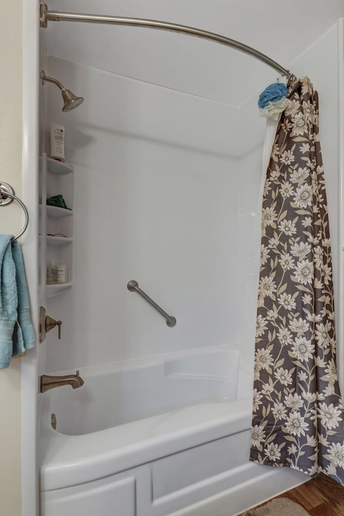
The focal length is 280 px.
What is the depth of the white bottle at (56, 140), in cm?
155.8
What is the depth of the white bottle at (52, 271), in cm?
160.9
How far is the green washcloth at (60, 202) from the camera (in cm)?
157.7
